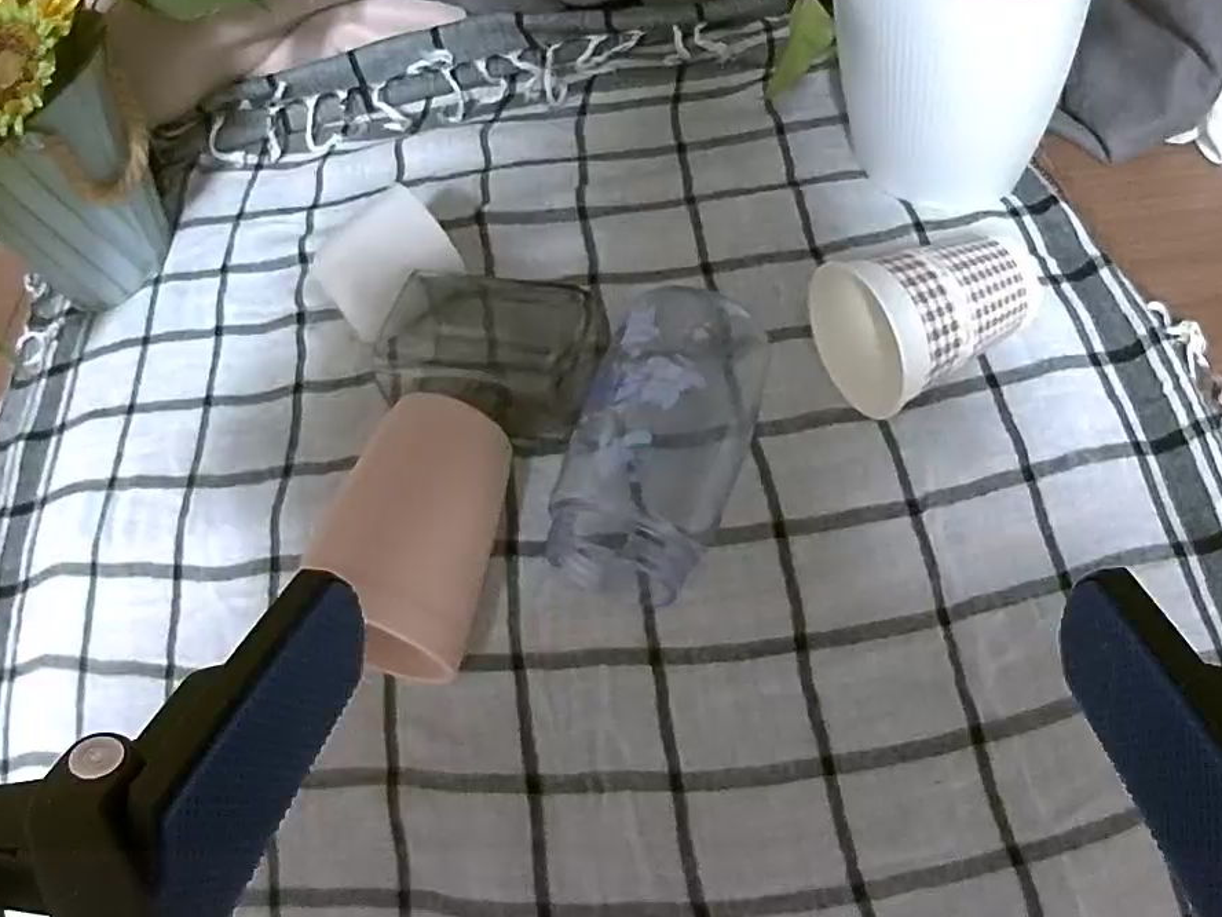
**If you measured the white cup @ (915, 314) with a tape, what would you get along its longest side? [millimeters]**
107 millimeters

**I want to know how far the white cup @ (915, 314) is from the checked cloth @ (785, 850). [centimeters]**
22 centimeters

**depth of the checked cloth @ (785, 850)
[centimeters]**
27 centimeters

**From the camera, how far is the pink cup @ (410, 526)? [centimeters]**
30 centimeters

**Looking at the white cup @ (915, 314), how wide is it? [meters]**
0.06 meters

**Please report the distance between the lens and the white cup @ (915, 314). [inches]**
14 inches

